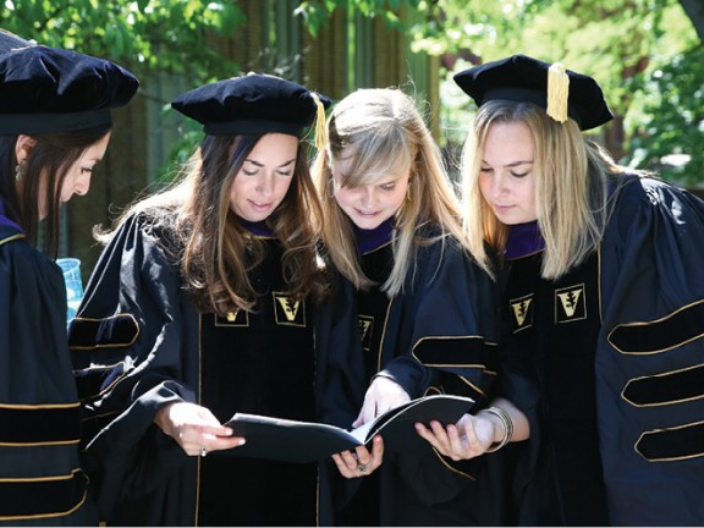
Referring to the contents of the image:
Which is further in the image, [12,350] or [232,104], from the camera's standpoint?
[232,104]

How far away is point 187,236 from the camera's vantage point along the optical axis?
3211 mm

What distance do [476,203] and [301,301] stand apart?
0.60m

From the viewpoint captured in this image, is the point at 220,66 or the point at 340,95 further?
the point at 340,95

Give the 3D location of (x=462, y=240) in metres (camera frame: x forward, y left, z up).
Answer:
(3.35, -0.33, 0.07)

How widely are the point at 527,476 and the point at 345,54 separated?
845 cm

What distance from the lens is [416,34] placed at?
9.30m

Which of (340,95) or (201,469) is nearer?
(201,469)

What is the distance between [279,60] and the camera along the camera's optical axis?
9446 mm

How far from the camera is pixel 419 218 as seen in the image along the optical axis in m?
3.44

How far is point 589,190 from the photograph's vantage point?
126 inches

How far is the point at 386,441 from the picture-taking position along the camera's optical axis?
3.09m

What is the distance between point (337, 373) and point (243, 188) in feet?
2.06

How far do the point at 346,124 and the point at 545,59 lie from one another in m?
7.48

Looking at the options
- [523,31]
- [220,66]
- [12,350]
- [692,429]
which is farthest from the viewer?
[523,31]

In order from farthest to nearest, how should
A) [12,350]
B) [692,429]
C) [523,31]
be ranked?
[523,31], [692,429], [12,350]

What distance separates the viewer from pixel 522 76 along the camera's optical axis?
3.17 metres

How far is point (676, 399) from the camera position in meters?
3.01

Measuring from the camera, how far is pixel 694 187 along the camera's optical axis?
1189cm

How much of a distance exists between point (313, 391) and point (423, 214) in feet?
2.13

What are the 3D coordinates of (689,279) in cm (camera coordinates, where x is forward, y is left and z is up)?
(305, -93, -4)

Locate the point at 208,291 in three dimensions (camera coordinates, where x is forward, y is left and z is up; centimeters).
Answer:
(314, 41, -8)

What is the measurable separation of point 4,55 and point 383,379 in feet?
4.36
